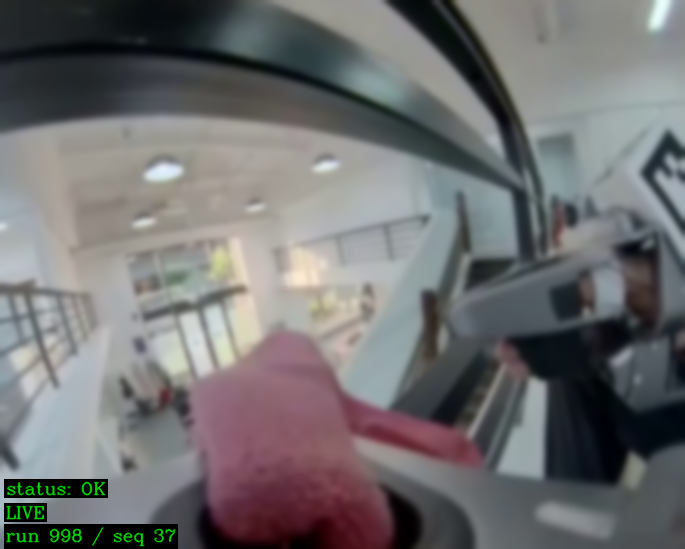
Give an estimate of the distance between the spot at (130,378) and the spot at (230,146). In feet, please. That's roughly 19.5 feet.
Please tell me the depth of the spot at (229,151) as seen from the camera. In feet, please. Somewhere near 16.2 feet.
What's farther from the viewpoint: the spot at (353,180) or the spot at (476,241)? The spot at (353,180), I'd say.
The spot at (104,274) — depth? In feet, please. Roughly 15.5 feet from the viewpoint.
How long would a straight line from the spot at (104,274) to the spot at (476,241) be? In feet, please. My estimate is 27.2 feet.
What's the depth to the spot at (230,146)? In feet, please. Roughly 15.5 feet.
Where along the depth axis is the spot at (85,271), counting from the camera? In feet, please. I'd estimate 14.4 feet.
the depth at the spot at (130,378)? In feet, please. 15.6 feet or so.
